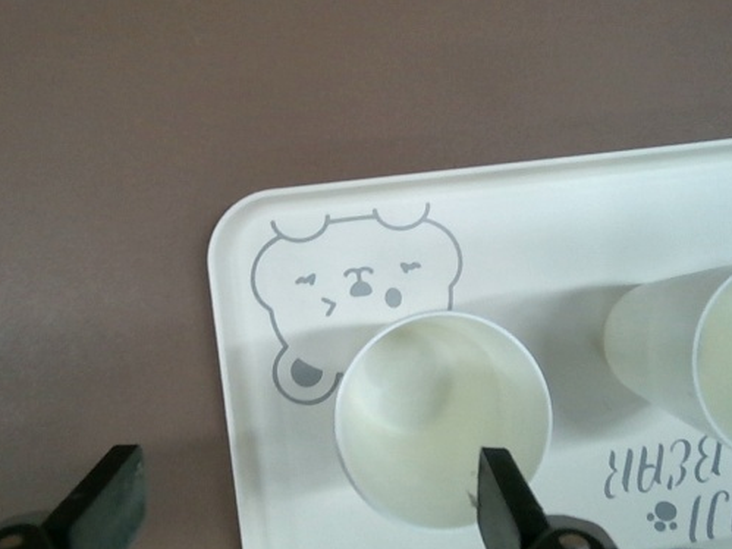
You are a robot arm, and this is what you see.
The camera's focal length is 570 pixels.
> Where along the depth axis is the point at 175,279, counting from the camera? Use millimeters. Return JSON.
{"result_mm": 272}
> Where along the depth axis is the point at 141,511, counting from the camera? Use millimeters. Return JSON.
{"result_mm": 151}
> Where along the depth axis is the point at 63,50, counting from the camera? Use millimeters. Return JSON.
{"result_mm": 269}
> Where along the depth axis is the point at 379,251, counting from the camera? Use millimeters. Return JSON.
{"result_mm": 280}
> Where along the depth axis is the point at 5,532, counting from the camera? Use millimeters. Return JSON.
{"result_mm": 104}
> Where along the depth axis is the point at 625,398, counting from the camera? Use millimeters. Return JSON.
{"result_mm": 291}
